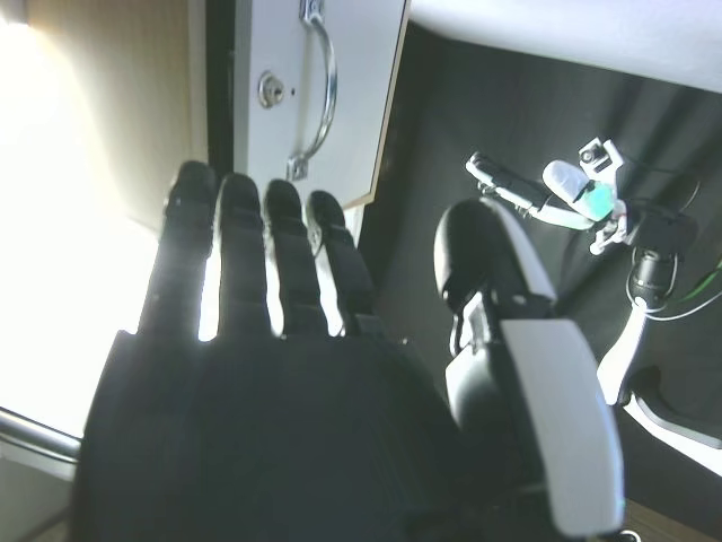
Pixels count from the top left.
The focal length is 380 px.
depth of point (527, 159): 91.3 cm.
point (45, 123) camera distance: 30.3 cm.
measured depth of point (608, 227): 52.4 cm.
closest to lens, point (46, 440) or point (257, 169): Point (257, 169).
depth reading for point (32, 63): 28.2 cm.
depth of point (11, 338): 34.8 cm.
